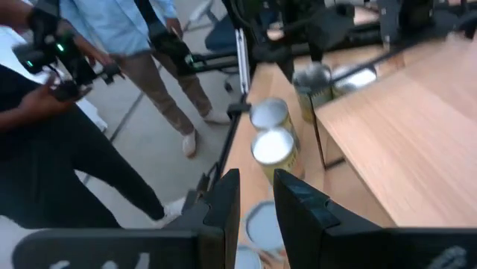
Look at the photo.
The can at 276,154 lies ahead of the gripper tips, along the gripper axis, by 9 inches.
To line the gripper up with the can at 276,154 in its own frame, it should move 2 inches to the right and 4 inches down.
